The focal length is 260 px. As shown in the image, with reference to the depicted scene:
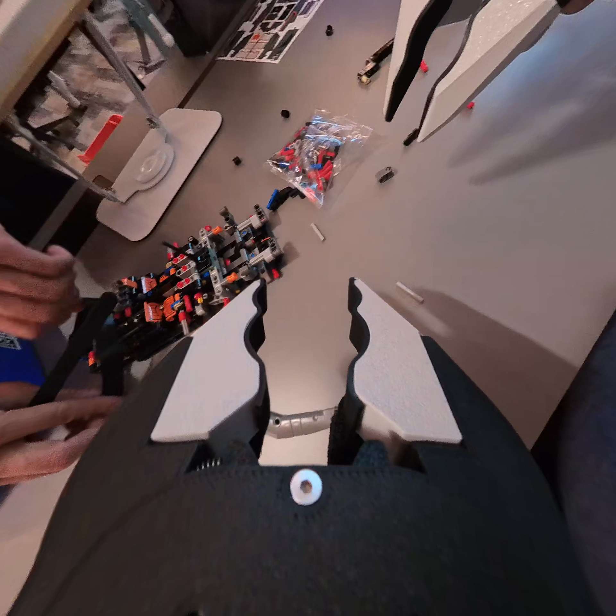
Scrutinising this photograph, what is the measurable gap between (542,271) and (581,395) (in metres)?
0.08

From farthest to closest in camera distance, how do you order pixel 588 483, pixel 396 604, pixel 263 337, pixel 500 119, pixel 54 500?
pixel 54 500 > pixel 500 119 > pixel 588 483 > pixel 263 337 > pixel 396 604

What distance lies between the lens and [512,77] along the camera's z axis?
0.22 metres

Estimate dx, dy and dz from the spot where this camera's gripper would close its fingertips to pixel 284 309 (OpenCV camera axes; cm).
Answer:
(-2.2, 1.7, 8.8)

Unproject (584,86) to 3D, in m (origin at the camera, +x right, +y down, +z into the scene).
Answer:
(0.212, -0.170, 0.198)

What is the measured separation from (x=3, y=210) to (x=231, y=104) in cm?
50.8

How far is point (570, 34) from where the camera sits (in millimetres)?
215

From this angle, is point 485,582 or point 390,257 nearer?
point 485,582

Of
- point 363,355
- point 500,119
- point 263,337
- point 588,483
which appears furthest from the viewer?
point 500,119

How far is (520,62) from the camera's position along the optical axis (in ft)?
0.74

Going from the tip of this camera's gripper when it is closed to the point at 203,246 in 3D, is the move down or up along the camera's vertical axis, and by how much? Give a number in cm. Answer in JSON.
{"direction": "up", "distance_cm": 4.6}

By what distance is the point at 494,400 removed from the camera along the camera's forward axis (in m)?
0.16

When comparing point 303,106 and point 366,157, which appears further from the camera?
point 303,106

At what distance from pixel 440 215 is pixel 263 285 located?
0.17 metres

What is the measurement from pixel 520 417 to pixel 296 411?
0.15 m

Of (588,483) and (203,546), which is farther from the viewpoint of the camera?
(588,483)

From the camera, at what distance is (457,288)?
0.19 metres

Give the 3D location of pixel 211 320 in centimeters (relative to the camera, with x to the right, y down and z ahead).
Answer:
(-3.7, 0.5, 10.0)

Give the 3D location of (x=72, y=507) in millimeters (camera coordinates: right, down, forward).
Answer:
(-45, 39, 50)

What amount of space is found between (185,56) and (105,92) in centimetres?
358.0

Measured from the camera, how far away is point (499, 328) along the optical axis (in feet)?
0.56

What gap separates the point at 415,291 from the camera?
7.90 inches

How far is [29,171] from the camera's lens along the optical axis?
21.35 inches

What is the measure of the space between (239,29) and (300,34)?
0.15 m

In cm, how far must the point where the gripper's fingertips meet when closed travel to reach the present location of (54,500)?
36.8

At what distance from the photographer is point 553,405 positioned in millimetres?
151

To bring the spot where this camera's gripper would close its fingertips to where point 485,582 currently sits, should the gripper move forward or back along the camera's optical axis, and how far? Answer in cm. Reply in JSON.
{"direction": "back", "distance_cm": 11.3}
